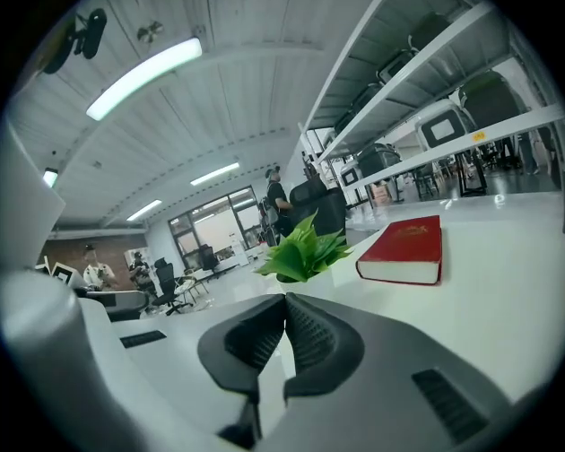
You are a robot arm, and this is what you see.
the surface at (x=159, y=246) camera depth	4.2 m
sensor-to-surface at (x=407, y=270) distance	0.2 m
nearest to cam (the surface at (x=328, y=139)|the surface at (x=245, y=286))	the surface at (x=328, y=139)
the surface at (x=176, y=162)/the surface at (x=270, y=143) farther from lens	the surface at (x=270, y=143)
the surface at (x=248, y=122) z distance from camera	2.3 m
